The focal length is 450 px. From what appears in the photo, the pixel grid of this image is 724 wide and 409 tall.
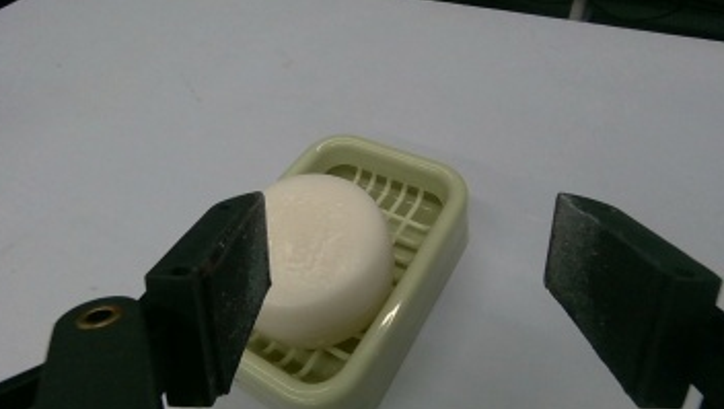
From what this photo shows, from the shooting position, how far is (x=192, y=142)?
29.2cm

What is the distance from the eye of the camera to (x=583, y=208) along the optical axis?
89 millimetres

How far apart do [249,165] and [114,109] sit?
136 millimetres

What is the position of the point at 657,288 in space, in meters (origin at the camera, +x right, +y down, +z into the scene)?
(0.046, 0.013, 0.068)

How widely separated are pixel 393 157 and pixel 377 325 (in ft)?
0.286

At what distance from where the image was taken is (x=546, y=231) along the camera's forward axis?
0.699 ft

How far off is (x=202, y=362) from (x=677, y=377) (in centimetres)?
7.5

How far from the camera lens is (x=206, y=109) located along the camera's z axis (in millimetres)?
314

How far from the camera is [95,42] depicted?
15.92 inches

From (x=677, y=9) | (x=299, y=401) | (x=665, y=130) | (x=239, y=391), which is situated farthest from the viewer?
(x=677, y=9)

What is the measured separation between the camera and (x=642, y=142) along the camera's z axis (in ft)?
0.794

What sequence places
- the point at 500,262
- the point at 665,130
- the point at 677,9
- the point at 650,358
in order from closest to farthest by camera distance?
the point at 650,358 < the point at 500,262 < the point at 665,130 < the point at 677,9

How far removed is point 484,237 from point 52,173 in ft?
0.892

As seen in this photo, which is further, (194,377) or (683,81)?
(683,81)

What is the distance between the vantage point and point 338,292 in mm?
151

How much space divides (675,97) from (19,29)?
563mm

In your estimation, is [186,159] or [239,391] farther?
[186,159]

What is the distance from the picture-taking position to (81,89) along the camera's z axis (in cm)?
35.4

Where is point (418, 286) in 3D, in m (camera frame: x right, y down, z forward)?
(0.022, 0.031, 0.169)

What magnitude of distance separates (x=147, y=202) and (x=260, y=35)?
182 mm

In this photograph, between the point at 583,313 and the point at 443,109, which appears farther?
the point at 443,109

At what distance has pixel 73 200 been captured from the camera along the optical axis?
27.1 centimetres

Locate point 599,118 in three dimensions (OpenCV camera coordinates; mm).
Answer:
(140, -51, 259)
